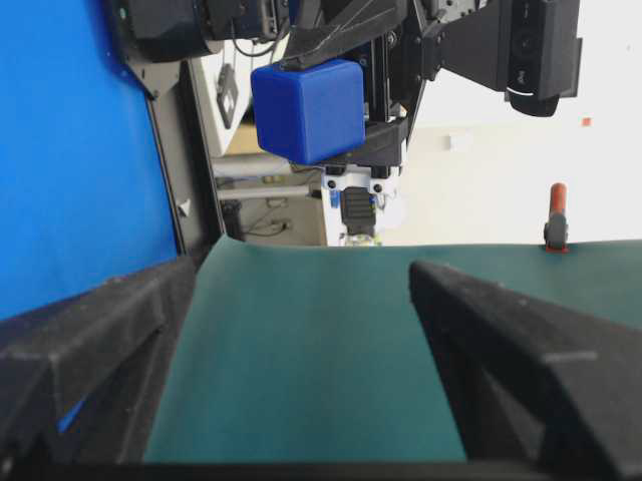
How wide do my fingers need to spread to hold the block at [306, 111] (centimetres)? 5.3
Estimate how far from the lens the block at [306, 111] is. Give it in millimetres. 289
